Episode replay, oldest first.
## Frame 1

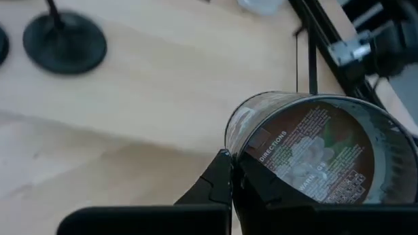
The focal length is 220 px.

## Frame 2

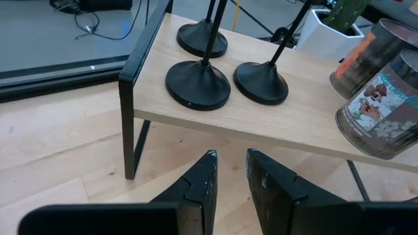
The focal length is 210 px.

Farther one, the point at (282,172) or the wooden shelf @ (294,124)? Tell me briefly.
the wooden shelf @ (294,124)
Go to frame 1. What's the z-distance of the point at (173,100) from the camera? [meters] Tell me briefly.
Estimated at 0.237 m.
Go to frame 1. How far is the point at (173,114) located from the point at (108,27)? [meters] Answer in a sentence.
It's about 0.118 m.
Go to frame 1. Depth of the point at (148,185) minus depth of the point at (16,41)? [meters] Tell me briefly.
0.143 m farther.
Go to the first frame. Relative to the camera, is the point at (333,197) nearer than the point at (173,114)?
yes
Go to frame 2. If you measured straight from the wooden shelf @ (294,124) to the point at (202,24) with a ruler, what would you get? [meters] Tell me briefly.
Around 0.163 m, point to point.
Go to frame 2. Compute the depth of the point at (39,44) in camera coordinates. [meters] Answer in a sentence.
That's 1.611 m.
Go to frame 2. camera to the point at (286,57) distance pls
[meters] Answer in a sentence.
That's 0.325 m.
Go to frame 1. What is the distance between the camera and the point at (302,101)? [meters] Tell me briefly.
Estimated at 0.098 m.
